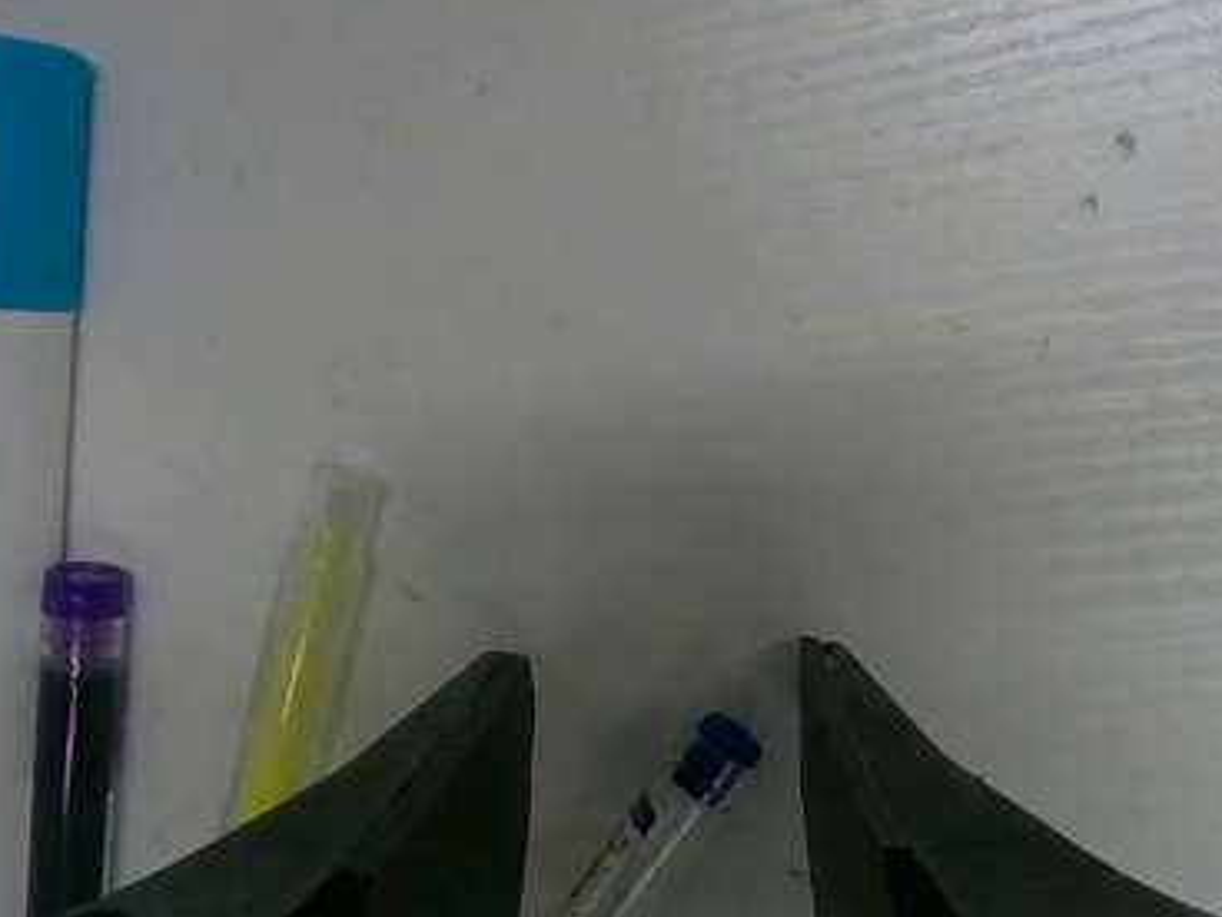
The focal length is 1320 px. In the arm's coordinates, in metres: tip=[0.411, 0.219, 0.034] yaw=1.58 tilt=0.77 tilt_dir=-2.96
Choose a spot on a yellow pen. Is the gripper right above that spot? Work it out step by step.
Yellow pen: pixel (297, 646)
Spot straight below the gripper: (669, 668)
Offset right in the image ≈ -0.046 m
Offset up in the image ≈ 0.002 m
Image right, in the arm's axes = (cos(yaw), sin(yaw)) = (cos(1.58), sin(1.58)) = (-0.009, 1.000)
Image up, in the arm's axes = (-sin(yaw), cos(yaw)) = (-1.000, -0.009)
Move = offset right × image right + offset up × image up = -0.046 × (-0.009, 1.000) + 0.002 × (-1.000, -0.009) = (-0.002, -0.046) m
Target = tip + move = (0.411, 0.219) + (-0.002, -0.046) = (0.409, 0.173) m
Distance to move = √((-0.002)² + (-0.046)²) = 0.046 m
Lined up (within 0.02 m)? 0.046 ≥ 0.02, so no
